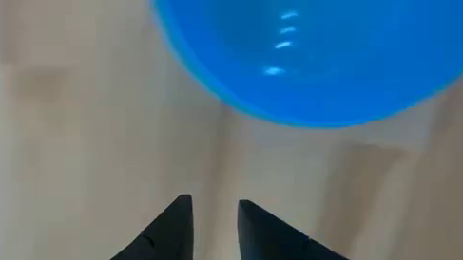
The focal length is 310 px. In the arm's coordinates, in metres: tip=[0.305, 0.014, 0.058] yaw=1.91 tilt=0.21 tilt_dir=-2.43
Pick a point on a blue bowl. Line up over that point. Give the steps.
Blue bowl: pixel (318, 55)
Spot straight below the gripper: (216, 179)
Error right in the image ≈ 0.047 m
Error up in the image ≈ 0.061 m
Image right, in the arm's axes = (cos(yaw), sin(yaw)) = (cos(1.91), sin(1.91)) = (-0.333, 0.943)
Image up, in the arm's axes = (-sin(yaw), cos(yaw)) = (-0.943, -0.333)
Move = error right × image right + error up × image up = 0.047 × (-0.333, 0.943) + 0.061 × (-0.943, -0.333) = (-0.073, 0.024) m
Goal = tip + move = (0.305, 0.014) + (-0.073, 0.024) = (0.232, 0.038) m
Distance to move = √((-0.073)² + 0.024²) = 0.077 m
Lined up to begin with (within 0.02 m)? 0.077 ≥ 0.02, so no
